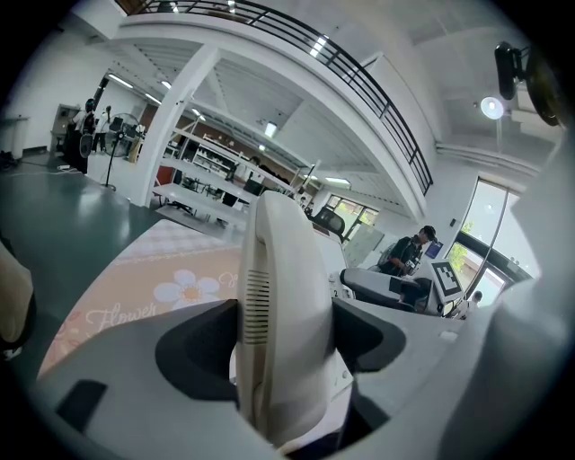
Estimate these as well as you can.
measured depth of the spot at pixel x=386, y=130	1.5 meters
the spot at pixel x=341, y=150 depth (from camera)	2.6 meters
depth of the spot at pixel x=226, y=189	1.6 meters
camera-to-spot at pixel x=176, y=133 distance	1.2 meters
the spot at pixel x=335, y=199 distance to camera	4.9 meters
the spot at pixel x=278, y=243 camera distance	0.1 meters
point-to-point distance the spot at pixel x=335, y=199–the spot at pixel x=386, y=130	3.4 meters
